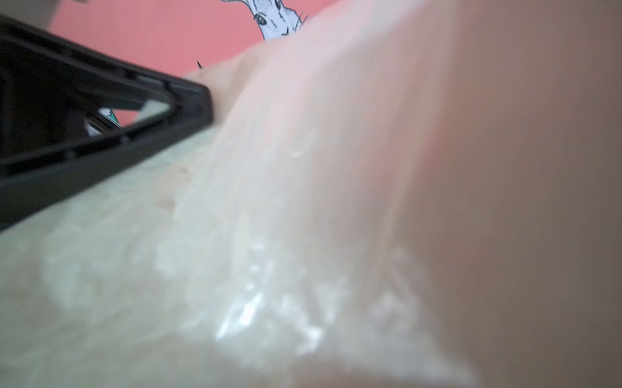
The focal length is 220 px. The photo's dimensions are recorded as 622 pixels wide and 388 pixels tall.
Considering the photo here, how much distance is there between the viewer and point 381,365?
8.2 centimetres

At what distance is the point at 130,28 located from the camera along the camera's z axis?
38.6cm

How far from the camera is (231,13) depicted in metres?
0.316

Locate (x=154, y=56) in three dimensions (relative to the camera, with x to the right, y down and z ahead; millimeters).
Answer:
(-273, -236, 386)

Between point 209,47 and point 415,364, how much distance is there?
0.436 meters

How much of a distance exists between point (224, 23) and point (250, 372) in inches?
15.83

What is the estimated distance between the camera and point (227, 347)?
0.237 ft

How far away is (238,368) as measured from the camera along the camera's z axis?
3.21 inches

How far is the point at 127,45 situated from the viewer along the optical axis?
0.397 meters

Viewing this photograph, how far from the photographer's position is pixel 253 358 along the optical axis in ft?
0.308

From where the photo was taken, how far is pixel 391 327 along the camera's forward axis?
9.9cm

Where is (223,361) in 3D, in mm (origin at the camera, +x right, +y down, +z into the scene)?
(-26, 47, 67)

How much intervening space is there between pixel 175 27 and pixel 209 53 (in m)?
0.075

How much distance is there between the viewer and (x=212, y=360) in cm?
9.4

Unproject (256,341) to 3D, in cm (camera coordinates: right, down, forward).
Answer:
(-2.3, 5.9, 9.7)
